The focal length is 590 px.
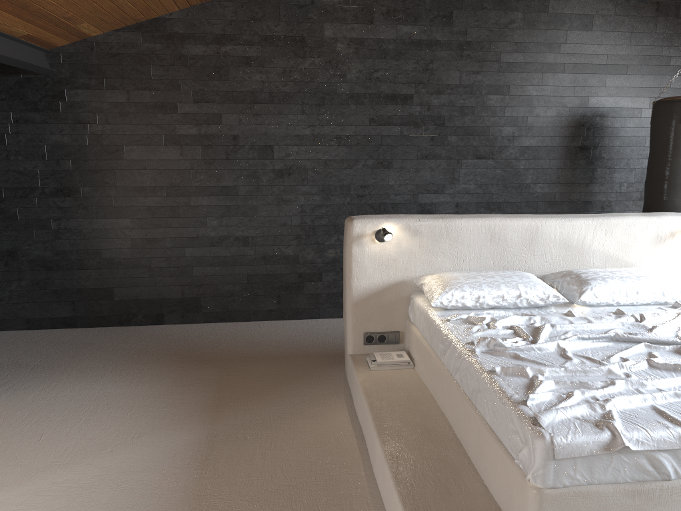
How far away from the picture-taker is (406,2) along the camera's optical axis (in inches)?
195

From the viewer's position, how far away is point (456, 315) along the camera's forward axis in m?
3.28

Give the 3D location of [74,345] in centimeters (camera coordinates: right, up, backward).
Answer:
(-211, -71, -469)

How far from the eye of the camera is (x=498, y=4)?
5.07 m

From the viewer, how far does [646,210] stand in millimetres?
4962

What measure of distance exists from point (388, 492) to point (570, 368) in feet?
3.10

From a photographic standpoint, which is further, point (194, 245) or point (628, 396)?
point (194, 245)

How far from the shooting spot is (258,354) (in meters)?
4.51

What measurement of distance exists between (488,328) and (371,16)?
119 inches

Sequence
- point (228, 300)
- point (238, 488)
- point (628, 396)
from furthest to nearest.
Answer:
point (228, 300), point (238, 488), point (628, 396)

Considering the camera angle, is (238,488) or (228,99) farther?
(228,99)

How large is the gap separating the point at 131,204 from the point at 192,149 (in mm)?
692

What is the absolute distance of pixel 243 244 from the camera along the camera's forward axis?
517 centimetres

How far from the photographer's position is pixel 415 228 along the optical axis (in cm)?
385

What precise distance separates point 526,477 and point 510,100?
389 cm

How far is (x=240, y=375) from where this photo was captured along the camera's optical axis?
13.5 feet

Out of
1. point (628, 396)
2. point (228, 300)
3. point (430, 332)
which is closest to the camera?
point (628, 396)

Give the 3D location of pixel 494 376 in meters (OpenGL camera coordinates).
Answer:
(0.66, -0.52, -2.53)

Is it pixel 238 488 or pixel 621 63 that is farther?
pixel 621 63

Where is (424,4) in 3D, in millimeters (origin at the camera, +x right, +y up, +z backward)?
(705, 2118, -4979)

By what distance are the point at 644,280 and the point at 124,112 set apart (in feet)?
13.3

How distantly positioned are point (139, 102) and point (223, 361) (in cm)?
222

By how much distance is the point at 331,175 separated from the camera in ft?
16.9
